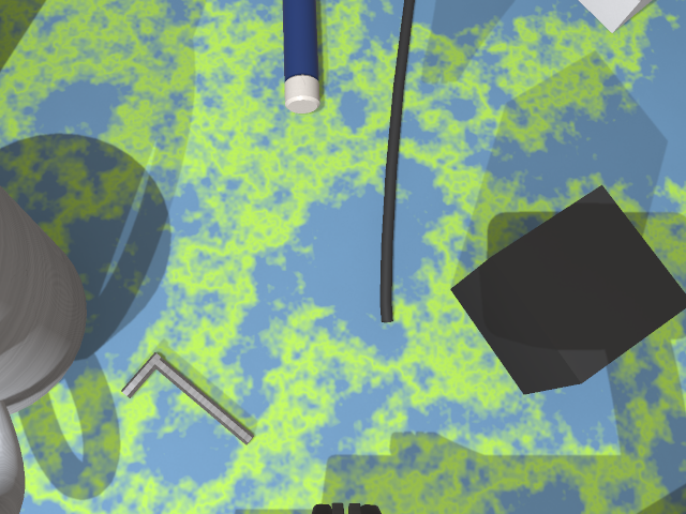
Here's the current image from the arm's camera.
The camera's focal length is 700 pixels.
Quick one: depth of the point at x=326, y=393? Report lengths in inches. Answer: 9.3 in
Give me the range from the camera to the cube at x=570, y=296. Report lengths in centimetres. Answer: 20.8 cm
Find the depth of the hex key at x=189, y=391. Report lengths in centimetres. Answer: 22.6 cm
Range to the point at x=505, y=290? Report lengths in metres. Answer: 0.212 m
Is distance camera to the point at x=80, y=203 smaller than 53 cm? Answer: yes
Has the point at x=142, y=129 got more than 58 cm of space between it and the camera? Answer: no
